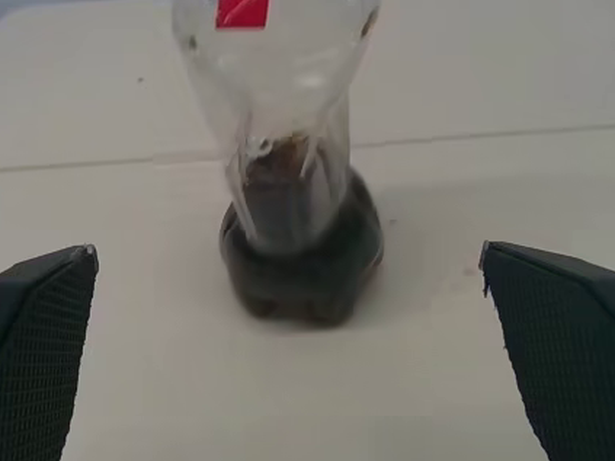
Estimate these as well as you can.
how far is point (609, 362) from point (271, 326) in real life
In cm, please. approx. 12.7 cm
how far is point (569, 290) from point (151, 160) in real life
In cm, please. approx. 23.9 cm
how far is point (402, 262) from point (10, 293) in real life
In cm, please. approx. 16.0 cm
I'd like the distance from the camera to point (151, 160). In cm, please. approx. 28.6 cm
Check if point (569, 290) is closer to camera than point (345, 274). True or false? true
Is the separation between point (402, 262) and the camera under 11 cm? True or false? false
